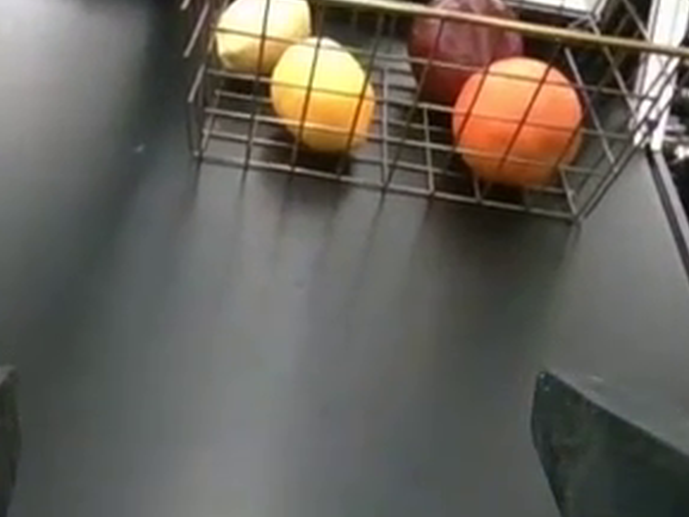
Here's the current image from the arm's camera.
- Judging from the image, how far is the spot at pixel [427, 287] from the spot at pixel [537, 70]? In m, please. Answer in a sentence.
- distance from the spot at pixel [427, 287] to the spot at pixel [537, 70] is roughly 0.147 m
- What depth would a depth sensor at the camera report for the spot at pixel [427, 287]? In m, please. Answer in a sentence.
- The spot at pixel [427, 287] lies at roughly 0.423 m from the camera.
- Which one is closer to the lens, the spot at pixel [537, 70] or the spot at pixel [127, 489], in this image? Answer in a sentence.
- In the comparison between the spot at pixel [537, 70] and the spot at pixel [127, 489], the closer to the camera is the spot at pixel [127, 489].
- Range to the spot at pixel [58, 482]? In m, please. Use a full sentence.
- The distance from the camera to the spot at pixel [58, 482] comes out to 0.288 m.
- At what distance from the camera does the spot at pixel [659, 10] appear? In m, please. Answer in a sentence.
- From where the picture was taken, the spot at pixel [659, 10] is about 0.596 m away.
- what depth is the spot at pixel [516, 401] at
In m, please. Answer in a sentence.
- From the lens, the spot at pixel [516, 401] is about 0.376 m away.
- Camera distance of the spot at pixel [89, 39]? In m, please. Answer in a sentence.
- Seen from the camera, the spot at pixel [89, 39] lies at a depth of 0.551 m.
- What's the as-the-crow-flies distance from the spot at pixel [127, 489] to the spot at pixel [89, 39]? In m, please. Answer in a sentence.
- The distance from the spot at pixel [127, 489] to the spot at pixel [89, 39] is 0.376 m.
